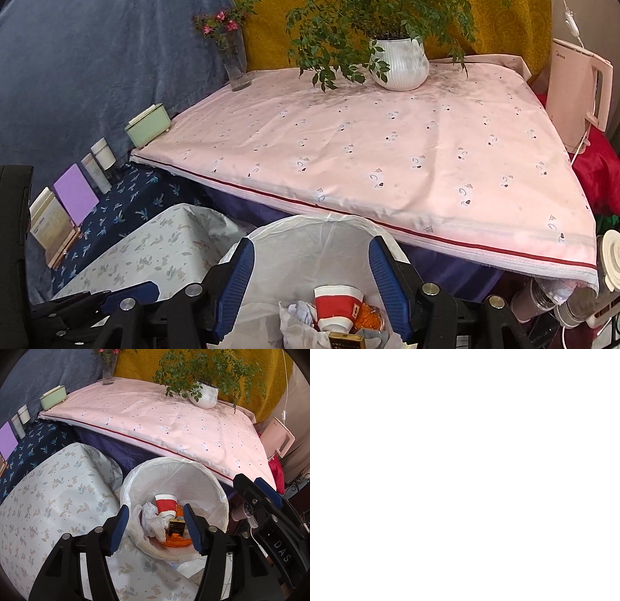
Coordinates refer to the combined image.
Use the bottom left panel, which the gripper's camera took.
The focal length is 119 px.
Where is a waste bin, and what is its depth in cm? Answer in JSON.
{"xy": [222, 496], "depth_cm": 26.3}
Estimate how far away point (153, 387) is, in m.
0.659
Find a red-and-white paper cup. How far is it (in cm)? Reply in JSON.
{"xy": [166, 505], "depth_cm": 40.7}
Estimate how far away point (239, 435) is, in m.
0.431
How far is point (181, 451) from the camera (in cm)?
30.7
